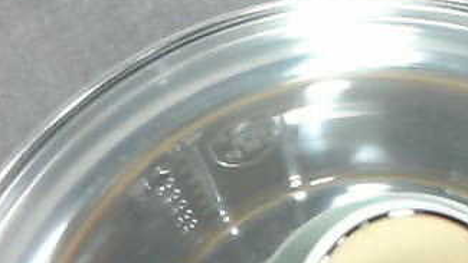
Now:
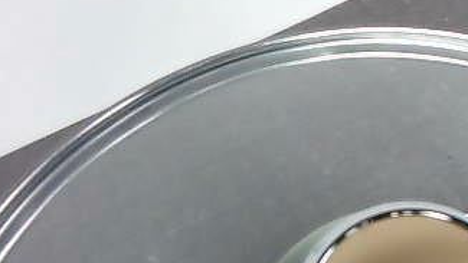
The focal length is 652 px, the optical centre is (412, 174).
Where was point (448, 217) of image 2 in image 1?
moved
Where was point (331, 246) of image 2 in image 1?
moved
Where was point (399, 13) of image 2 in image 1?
out of view
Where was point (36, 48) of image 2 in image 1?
out of view
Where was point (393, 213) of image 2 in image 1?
moved
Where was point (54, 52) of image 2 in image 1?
out of view
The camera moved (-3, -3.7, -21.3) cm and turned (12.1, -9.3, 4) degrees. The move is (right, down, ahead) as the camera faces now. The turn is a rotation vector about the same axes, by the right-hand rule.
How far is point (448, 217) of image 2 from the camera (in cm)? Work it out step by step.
Same point in image 1: it moved, so can't triangulate
Depth by eye ≈ 11.6 cm
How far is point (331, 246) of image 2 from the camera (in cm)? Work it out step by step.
Same point in image 1: it moved, so can't triangulate
Depth by eye ≈ 11.3 cm
